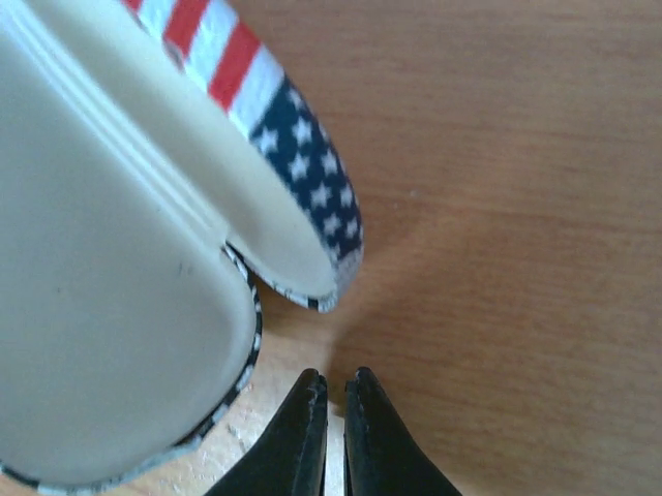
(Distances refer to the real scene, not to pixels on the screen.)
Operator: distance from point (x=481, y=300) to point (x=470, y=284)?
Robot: Roughly 0.4 cm.
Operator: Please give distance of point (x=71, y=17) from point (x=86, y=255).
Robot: Roughly 5.9 cm.
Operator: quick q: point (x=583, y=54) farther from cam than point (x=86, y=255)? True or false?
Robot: False.
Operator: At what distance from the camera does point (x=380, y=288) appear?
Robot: Roughly 9.5 cm.
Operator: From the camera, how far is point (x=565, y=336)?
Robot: Roughly 8.4 cm.
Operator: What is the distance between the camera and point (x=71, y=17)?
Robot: Roughly 9.9 cm.
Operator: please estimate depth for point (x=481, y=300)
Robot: Roughly 8.8 cm.
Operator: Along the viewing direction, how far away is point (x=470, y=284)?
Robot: Roughly 8.9 cm.
